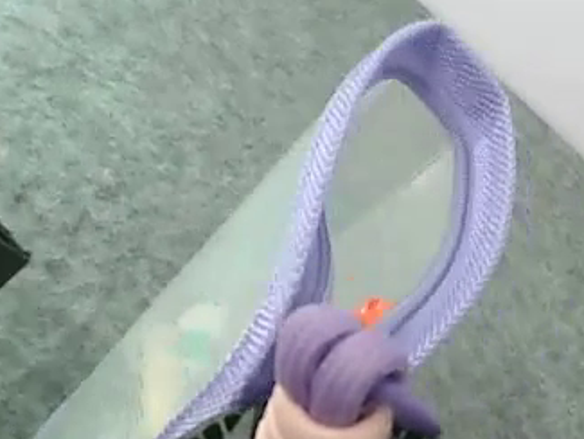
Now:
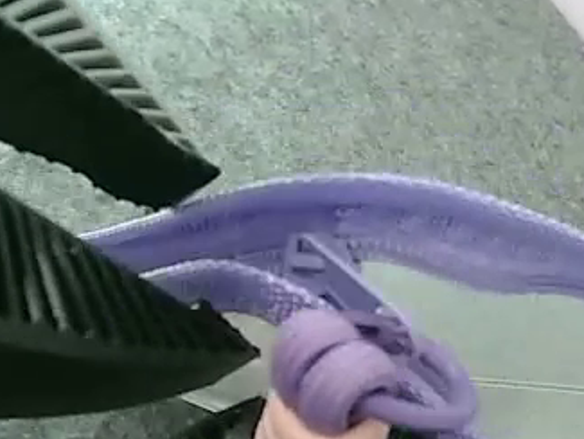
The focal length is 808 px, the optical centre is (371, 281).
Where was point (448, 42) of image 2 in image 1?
[294, 15]
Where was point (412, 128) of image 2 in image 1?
[269, 97]
